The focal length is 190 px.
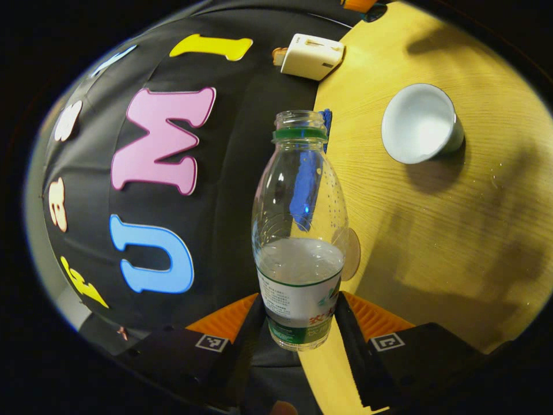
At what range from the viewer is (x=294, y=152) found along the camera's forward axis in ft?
0.312

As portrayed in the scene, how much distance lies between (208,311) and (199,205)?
478mm

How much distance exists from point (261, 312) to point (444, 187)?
0.641ft

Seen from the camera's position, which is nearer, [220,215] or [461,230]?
[461,230]

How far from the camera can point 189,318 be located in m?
0.582

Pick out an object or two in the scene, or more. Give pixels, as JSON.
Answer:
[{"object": "white toaster", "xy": [311, 55]}, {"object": "water bottle", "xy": [300, 230]}, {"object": "teacup", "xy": [420, 124]}, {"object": "round coaster", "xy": [353, 253]}, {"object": "blue towel", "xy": [326, 118]}]

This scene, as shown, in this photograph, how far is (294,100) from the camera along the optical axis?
0.523 metres

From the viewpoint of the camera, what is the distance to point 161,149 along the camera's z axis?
1.425 ft

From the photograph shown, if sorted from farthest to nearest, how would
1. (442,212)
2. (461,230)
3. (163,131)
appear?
(163,131) → (442,212) → (461,230)

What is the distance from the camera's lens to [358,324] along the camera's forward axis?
83 mm

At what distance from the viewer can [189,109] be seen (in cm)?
43.0

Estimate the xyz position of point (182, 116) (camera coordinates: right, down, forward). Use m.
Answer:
(-0.287, -0.298, 0.430)

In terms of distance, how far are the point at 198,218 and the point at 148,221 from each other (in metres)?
0.168

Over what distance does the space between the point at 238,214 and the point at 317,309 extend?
47.5 centimetres

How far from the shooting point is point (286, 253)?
97mm

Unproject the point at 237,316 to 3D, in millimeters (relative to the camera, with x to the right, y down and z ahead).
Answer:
(-29, 81, 103)

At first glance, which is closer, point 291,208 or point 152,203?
point 291,208

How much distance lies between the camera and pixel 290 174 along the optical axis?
0.310ft
